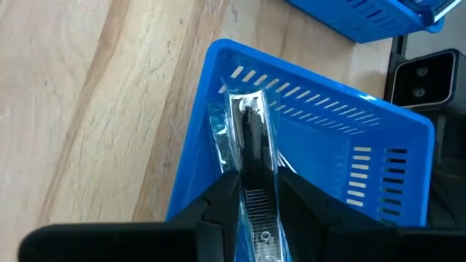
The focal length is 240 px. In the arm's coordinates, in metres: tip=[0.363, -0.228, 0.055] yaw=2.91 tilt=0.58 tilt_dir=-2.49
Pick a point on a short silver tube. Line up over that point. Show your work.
Short silver tube: pixel (249, 142)
Going straight down, the gripper lands at: (256, 174)
Error right in the picture ~ -0.007 m
Error up in the picture ~ 0.015 m
Picture right, in the arm's axes = (cos(yaw), sin(yaw)) = (cos(2.91), sin(2.91)) = (-0.973, 0.230)
Picture up, in the arm's axes = (-sin(yaw), cos(yaw)) = (-0.230, -0.973)
Move = error right * picture right + error up * picture up = -0.007 * (-0.973, 0.230) + 0.015 * (-0.230, -0.973) = (0.003, -0.016) m
Target = tip + move = (0.363, -0.228) + (0.003, -0.016) = (0.366, -0.244) m
Length of the move = sqrt(0.003**2 + (-0.016)**2) = 0.016 m
Lined up to begin with (within 0.02 m)? 0.016 < 0.02, so yes
